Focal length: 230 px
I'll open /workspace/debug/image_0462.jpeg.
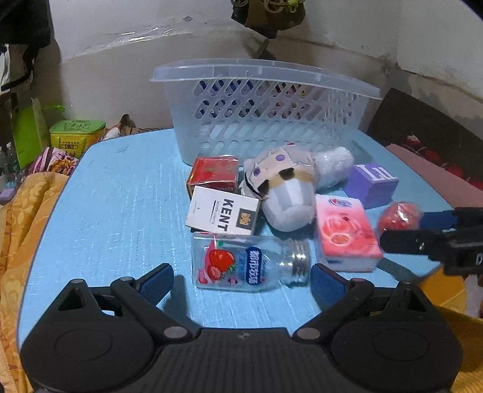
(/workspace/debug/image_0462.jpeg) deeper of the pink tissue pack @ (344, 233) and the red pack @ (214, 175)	red pack
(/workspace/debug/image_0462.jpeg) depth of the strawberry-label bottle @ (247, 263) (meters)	0.14
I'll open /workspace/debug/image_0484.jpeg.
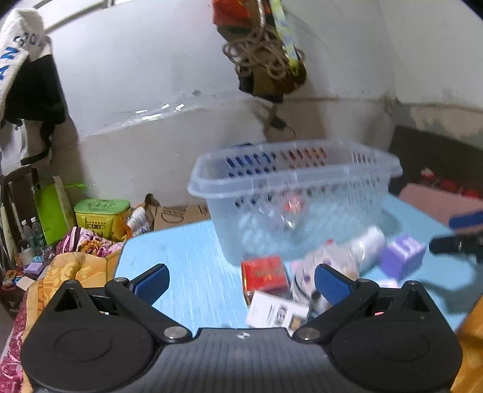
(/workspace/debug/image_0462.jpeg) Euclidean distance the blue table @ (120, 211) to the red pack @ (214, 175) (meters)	0.11
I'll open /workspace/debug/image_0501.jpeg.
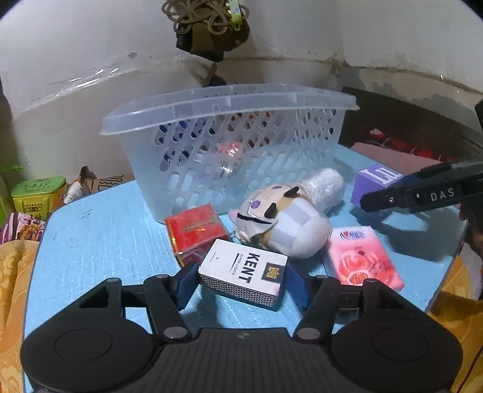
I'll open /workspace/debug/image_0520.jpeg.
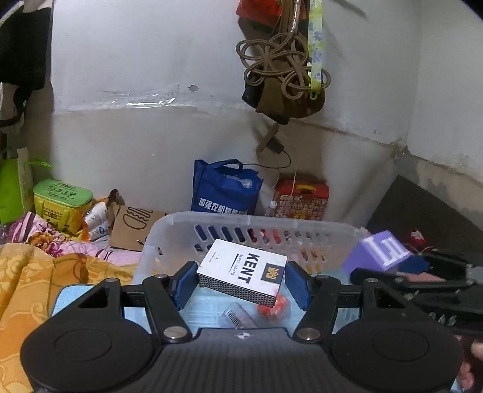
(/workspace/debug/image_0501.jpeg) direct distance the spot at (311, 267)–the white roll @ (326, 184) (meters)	0.09
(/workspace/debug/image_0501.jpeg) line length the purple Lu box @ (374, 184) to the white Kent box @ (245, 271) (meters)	0.15
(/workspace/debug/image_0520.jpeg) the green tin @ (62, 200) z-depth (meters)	0.67
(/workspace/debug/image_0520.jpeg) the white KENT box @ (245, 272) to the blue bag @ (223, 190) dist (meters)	0.67
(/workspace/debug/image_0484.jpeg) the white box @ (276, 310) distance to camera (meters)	0.19
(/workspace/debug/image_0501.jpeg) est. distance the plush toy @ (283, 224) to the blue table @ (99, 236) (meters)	0.21
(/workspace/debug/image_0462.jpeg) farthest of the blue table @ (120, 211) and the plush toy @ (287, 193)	blue table
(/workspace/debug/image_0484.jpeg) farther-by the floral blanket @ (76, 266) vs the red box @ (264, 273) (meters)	0.40
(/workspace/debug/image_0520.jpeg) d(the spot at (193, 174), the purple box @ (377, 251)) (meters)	0.82
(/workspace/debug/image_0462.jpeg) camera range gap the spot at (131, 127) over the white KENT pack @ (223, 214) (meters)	0.74
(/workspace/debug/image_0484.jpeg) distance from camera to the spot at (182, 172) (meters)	1.01
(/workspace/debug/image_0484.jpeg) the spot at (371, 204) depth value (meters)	0.27
